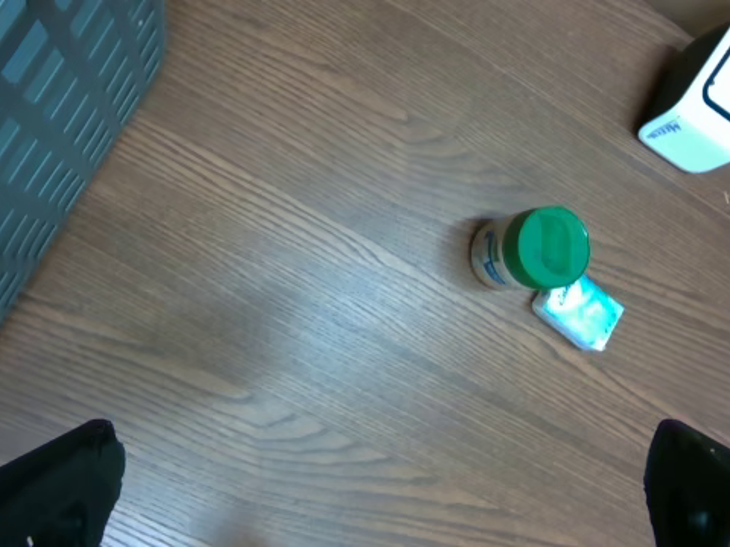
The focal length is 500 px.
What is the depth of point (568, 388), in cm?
47.8
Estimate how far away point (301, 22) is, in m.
0.433
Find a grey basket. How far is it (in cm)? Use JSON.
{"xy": [12, 78], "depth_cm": 19.1}
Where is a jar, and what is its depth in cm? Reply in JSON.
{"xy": [530, 245], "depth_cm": 37.9}
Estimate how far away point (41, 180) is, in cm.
26.8
